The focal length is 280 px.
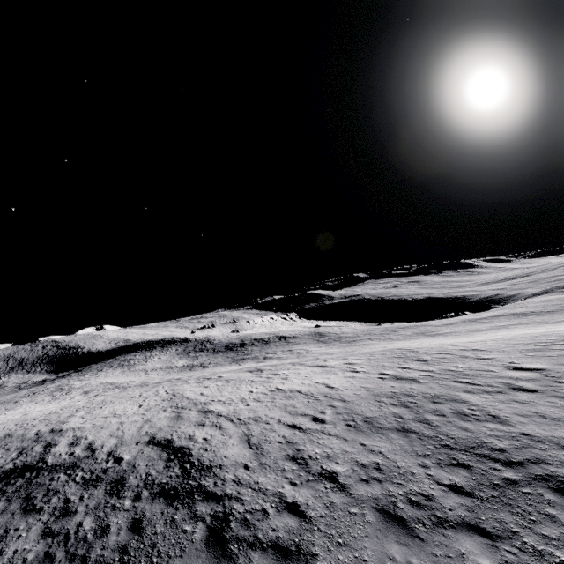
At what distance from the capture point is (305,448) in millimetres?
9656

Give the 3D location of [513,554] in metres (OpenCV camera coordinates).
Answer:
(4.38, 5.17, 5.34)

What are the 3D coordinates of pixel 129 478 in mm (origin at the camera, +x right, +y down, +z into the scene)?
(-4982, 6426, 9242)

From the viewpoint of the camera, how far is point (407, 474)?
25.6ft

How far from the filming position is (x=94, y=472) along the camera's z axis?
9.79 meters

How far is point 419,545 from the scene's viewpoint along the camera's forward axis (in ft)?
19.0

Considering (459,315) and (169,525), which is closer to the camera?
(169,525)

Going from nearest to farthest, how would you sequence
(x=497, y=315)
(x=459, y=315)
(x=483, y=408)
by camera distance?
(x=483, y=408) → (x=497, y=315) → (x=459, y=315)

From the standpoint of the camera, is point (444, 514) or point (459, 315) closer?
point (444, 514)

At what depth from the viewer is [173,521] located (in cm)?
726

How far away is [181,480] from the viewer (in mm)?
8781

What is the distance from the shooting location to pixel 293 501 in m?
7.41

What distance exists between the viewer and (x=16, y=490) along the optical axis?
9375mm

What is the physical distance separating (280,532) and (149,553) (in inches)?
119

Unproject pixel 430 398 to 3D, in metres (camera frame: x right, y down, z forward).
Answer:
(6.43, 5.05, 12.20)

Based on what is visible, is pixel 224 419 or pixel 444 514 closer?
pixel 444 514

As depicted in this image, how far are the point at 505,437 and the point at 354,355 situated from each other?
16653 millimetres

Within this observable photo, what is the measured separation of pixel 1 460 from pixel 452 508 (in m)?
16.4

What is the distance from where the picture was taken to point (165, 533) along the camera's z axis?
6.92 meters

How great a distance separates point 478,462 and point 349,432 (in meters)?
3.94

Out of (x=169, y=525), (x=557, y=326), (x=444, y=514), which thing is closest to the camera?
(x=444, y=514)

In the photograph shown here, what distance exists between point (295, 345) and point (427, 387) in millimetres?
46009

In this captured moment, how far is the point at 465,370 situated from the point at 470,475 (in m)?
9.22
